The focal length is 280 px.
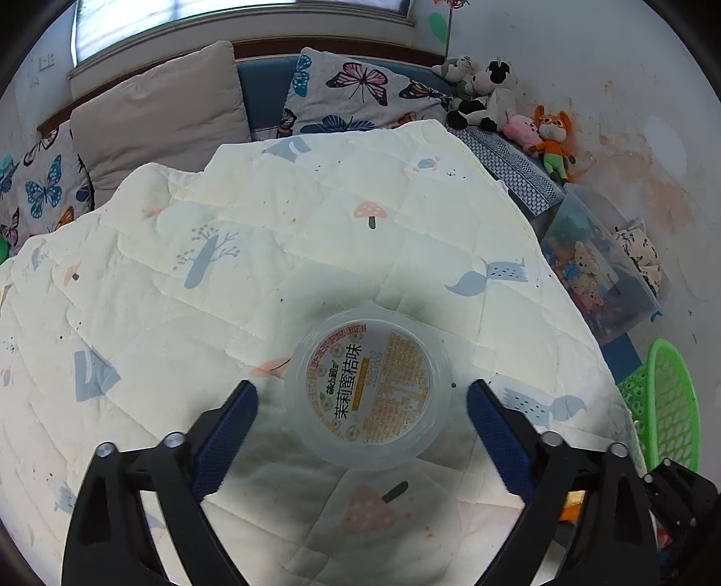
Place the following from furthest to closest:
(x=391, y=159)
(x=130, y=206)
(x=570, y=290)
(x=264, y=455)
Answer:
(x=570, y=290)
(x=391, y=159)
(x=130, y=206)
(x=264, y=455)

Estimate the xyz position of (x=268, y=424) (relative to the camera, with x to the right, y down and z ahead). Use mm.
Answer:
(-45, 58, 123)

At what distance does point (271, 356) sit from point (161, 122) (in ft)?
2.776

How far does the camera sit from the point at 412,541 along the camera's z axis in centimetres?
9.8

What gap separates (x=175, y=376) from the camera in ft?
0.413

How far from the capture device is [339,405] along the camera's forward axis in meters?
0.116

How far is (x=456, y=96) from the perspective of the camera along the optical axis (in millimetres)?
866

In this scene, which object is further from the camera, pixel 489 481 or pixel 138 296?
pixel 138 296

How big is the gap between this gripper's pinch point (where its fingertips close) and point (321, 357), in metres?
0.024

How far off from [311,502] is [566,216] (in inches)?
32.59

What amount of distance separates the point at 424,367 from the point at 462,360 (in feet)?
0.174

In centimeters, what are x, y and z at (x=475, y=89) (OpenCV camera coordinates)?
(46.0, -86.1, 77.9)

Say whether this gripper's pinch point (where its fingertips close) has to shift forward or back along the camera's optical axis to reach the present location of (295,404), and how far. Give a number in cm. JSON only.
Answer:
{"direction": "back", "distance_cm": 2.1}

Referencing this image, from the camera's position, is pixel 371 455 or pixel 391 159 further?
pixel 391 159

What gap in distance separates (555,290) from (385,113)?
2.742 ft

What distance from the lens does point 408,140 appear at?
11.40 inches

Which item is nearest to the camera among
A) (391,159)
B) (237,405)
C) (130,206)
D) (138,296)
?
(237,405)

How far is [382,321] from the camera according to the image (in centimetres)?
12.3

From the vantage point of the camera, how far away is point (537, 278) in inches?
8.20

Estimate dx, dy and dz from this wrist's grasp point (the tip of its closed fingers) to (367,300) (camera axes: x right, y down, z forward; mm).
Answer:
(5, -39, 40)

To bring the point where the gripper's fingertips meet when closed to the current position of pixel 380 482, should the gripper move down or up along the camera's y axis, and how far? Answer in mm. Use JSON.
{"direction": "down", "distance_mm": 50}

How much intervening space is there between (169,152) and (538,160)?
1.218 m

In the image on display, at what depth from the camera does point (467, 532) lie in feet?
0.330

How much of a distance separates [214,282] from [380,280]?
0.109m

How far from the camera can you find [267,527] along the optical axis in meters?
0.094

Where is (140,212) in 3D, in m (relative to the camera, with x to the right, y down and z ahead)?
(-0.195, -0.084, 0.179)
